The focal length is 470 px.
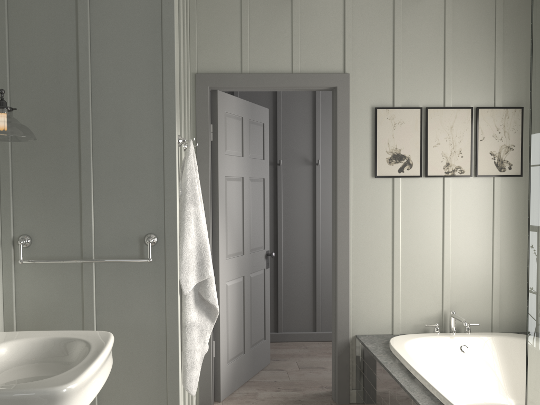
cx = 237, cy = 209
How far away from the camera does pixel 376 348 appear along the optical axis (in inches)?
113

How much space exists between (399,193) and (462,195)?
0.43m

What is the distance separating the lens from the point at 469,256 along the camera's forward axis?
313 centimetres

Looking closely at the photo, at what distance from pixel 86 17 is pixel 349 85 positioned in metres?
1.74

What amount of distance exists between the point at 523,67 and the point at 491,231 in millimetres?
1107

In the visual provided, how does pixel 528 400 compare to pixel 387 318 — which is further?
pixel 387 318

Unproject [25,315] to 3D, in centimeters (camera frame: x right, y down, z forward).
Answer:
(-93, 46, 204)

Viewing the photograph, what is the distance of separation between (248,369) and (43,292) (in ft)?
6.34

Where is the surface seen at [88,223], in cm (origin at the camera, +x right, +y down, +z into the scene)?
(-65, 6, 202)

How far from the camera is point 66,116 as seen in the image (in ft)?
6.60

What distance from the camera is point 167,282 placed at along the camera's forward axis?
2047mm

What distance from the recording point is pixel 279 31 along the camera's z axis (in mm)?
3038

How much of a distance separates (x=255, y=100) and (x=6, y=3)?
2.64m

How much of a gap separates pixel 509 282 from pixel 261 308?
177 cm

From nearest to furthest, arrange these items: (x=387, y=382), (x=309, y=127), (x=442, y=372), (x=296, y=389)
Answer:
(x=387, y=382), (x=442, y=372), (x=296, y=389), (x=309, y=127)

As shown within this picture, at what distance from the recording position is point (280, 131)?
4.35m

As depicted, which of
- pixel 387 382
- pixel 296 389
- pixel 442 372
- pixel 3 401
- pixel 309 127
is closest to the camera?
pixel 3 401

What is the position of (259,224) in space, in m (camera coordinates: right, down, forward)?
(0.18, 0.11, 3.67)

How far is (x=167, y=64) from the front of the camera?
6.60ft

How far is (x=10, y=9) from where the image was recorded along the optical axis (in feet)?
6.53

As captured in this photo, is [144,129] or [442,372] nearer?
[144,129]

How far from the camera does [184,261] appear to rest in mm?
2087

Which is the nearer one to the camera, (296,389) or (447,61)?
(447,61)
